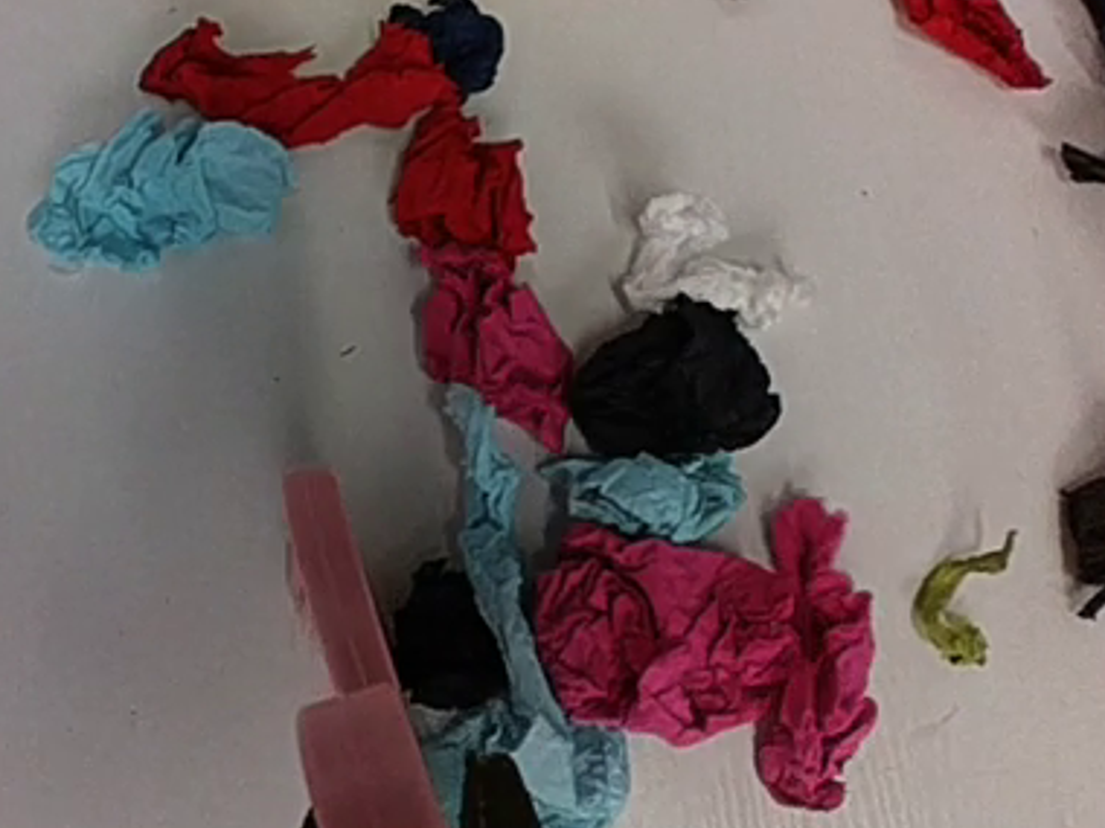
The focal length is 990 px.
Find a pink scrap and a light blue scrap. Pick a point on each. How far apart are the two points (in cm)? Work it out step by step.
Pink scrap: at (487, 335), depth ≈ 26.1 cm
Light blue scrap: at (143, 196), depth ≈ 27.0 cm
Offset in the image plane ≈ 10.2 cm
Depth offset = 27.0 - 26.1 = 0.9 cm
Straight-line distance = sqrt(offset in the image plane^2 + depth offset^2) = sqrt(10.2^2 + 0.9^2) = 10.2 cm
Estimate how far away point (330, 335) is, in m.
0.27
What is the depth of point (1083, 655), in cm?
24.4
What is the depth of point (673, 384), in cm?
25.4
